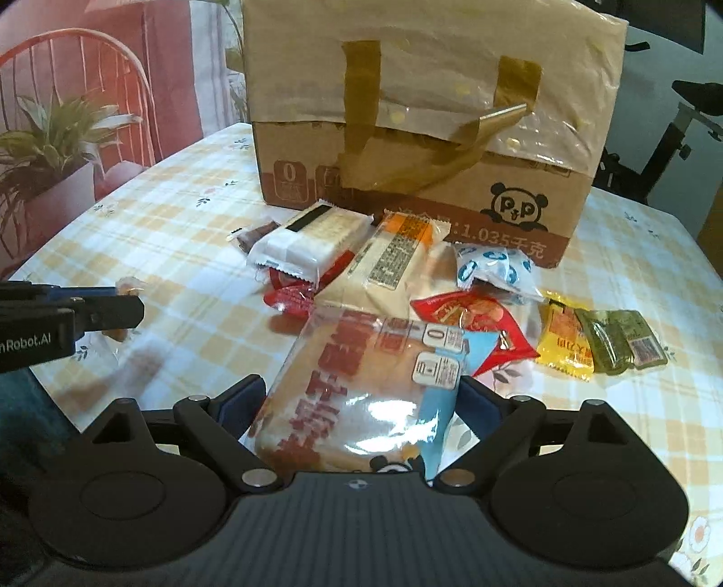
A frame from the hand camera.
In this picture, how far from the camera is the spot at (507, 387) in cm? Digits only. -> 17.6
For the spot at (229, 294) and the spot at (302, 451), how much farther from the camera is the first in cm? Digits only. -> 13.0
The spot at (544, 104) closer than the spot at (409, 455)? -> No
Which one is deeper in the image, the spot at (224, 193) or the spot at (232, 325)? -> spot at (224, 193)
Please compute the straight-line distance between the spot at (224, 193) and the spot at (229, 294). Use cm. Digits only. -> 18.0
